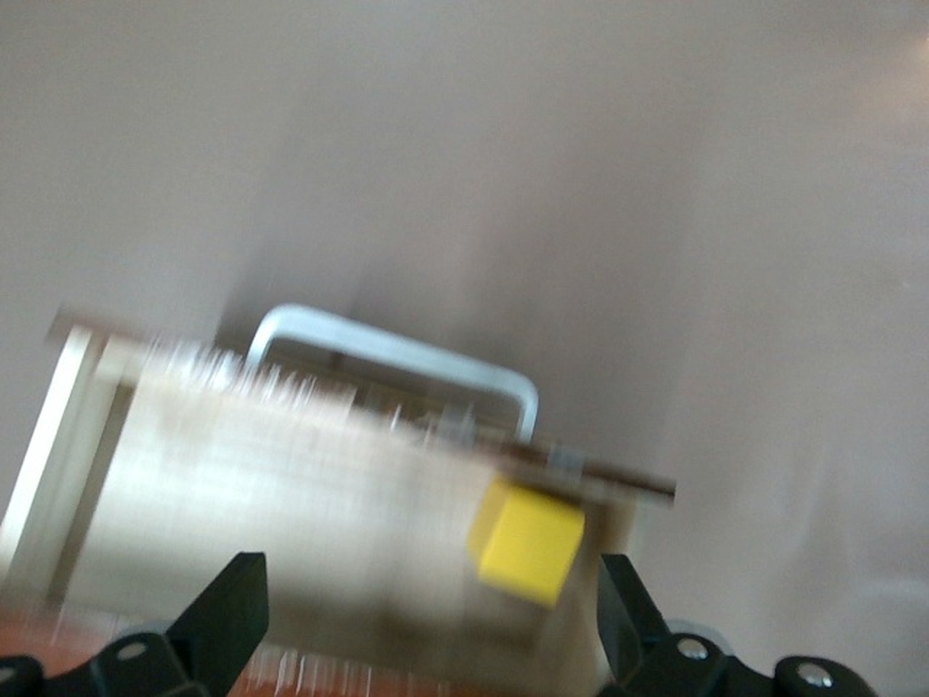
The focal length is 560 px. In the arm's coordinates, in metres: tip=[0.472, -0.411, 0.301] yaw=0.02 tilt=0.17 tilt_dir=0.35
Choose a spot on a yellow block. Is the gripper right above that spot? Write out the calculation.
Yellow block: pixel (524, 537)
Going straight down, the gripper lands at: (401, 436)
Gap right in the picture ≈ 0.077 m
Gap up in the picture ≈ -0.064 m
Picture right, in the arm's axes = (cos(yaw), sin(yaw)) = (cos(0.02), sin(0.02)) = (1.000, 0.020)
Picture up, in the arm's axes = (-sin(yaw), cos(yaw)) = (-0.020, 1.000)
Move = gap right * picture right + gap up * picture up = 0.077 * (1.000, 0.020) + (-0.064) * (-0.020, 1.000) = (0.078, -0.062) m
New position = tip + move = (0.472, -0.411) + (0.078, -0.062) = (0.550, -0.473) m
Distance to move = sqrt(0.078^2 + (-0.062)^2) = 0.100 m
Lined up (within 0.02 m)? 0.100 >= 0.02, so no
